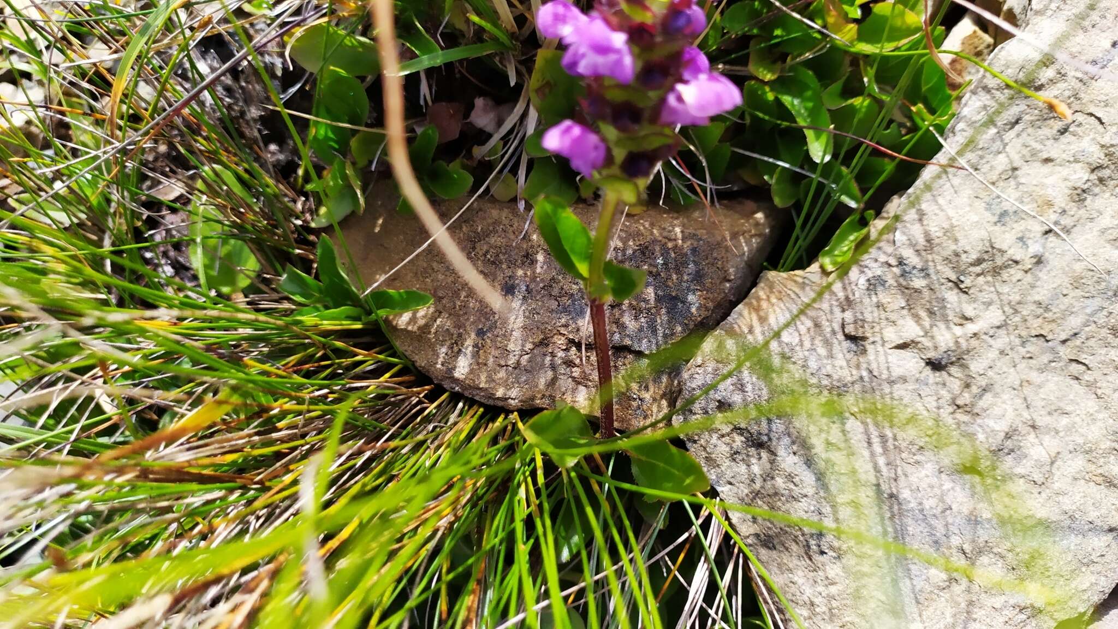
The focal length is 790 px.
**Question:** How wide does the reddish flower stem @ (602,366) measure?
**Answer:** 0.1 in

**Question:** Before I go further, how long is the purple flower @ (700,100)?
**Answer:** 0.5 in

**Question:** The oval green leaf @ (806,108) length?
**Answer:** 0.9 in

